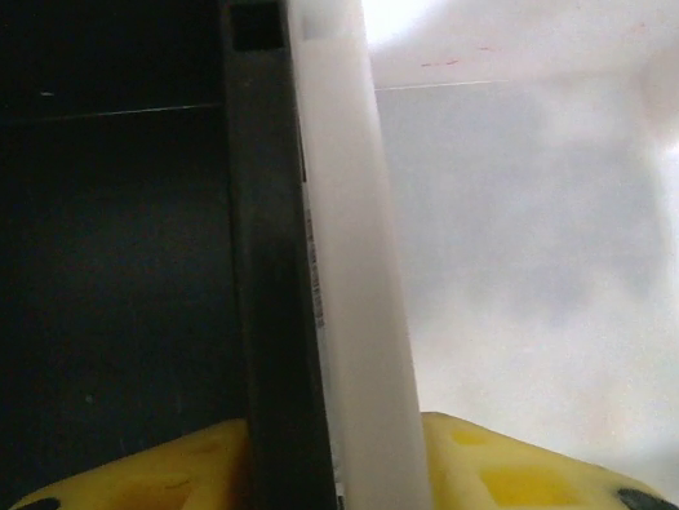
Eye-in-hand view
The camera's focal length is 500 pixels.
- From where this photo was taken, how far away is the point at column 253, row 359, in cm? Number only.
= 6.4
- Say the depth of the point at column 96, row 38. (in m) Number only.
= 0.113
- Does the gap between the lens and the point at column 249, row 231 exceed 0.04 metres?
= Yes
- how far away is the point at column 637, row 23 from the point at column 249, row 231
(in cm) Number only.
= 12.8
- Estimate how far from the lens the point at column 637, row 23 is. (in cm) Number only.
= 13.5
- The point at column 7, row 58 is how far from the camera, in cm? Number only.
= 11.7
